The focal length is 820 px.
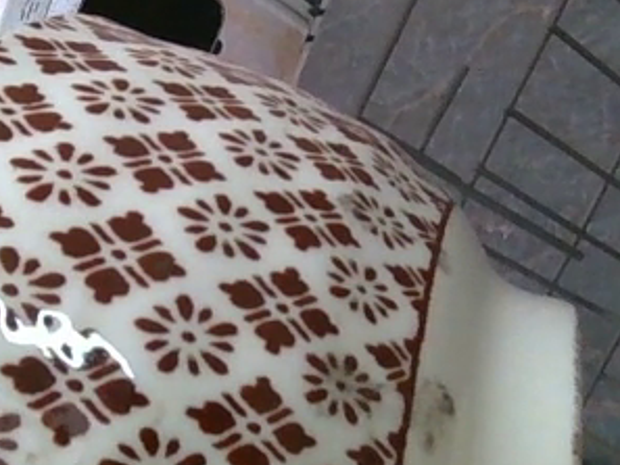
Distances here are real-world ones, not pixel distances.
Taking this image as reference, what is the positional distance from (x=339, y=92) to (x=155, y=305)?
68.9cm

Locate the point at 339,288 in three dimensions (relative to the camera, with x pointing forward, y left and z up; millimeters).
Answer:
(75, -2, -5)

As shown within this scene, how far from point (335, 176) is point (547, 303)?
0.095 feet

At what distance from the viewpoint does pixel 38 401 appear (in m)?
0.062

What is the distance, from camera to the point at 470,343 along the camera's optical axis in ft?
0.270

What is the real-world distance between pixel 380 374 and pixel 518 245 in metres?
0.485

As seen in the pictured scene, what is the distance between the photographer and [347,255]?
0.255 ft

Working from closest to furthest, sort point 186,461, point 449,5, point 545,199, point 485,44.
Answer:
point 186,461 → point 545,199 → point 485,44 → point 449,5

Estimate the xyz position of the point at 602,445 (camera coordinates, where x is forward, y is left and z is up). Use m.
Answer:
(0.450, -0.150, -0.111)

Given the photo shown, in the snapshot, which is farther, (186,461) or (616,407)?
(616,407)

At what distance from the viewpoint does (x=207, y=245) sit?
7.2 cm

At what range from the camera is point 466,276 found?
8.7cm

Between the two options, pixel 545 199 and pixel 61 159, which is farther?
pixel 545 199

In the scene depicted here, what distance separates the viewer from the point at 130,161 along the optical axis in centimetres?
7.5

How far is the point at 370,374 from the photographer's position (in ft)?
0.238

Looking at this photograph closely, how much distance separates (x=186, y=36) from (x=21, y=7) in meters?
0.038

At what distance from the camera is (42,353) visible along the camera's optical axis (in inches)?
2.50

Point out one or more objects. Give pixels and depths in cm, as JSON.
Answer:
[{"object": "bowl", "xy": [134, 422], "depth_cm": 6.3}]
